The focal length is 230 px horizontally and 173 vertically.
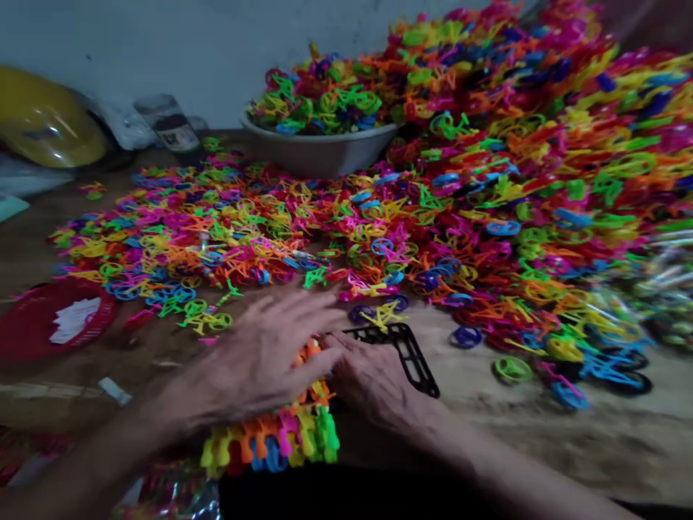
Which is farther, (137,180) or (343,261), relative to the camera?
(137,180)

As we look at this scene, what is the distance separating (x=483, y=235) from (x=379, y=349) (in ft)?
0.74

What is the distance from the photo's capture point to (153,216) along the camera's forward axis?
0.36 metres

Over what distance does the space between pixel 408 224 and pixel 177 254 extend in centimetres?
34.6

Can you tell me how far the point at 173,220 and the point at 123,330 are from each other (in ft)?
0.79

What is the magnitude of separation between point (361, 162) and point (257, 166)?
0.766ft

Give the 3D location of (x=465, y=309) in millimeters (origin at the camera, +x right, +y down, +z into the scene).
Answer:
(154, 86, 330)

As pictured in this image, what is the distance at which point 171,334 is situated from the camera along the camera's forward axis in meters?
0.29

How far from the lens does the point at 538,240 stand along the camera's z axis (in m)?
0.32

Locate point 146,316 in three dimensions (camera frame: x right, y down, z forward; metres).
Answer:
(-0.294, 0.111, 0.295)

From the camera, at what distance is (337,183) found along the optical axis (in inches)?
18.64

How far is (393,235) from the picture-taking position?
1.102 ft

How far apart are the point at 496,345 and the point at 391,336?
12.2cm

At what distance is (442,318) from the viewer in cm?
33.3

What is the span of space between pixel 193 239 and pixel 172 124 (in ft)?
1.31

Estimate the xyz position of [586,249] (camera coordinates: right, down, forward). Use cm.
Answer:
(28.1, -1.7, 31.7)

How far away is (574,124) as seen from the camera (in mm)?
300

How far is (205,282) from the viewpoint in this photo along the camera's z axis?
0.33 m

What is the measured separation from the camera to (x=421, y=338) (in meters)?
0.31

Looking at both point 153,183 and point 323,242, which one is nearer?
point 323,242
